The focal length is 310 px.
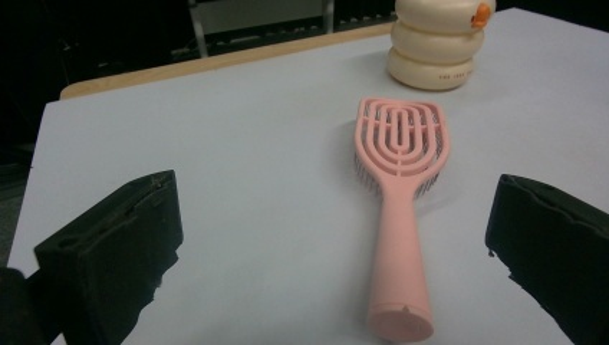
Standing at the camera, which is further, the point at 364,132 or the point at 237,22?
the point at 237,22

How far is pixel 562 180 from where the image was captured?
0.26 metres

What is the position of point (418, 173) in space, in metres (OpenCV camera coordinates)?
(0.084, 0.000, 0.229)

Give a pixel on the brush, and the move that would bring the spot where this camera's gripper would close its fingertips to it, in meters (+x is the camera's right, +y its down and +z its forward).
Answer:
(400, 193), offset (0.056, 0.006, 0.100)

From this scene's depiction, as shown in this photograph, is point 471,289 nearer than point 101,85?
Yes

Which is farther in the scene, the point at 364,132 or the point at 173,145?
the point at 173,145

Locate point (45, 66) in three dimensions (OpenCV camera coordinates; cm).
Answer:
(-94.8, -38.8, 113.1)

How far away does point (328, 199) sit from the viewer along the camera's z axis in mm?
245

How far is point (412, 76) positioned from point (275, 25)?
162.2cm

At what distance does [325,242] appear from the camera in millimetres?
215

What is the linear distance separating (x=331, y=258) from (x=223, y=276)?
0.230 feet

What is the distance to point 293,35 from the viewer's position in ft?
6.16

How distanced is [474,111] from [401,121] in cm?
12.4

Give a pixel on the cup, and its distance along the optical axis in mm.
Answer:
(440, 42), 328 mm

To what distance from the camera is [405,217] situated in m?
0.20

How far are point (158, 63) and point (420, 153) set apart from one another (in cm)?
169.1

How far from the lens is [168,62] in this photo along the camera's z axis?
160.0 centimetres

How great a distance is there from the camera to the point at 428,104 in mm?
273

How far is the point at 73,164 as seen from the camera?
0.28m
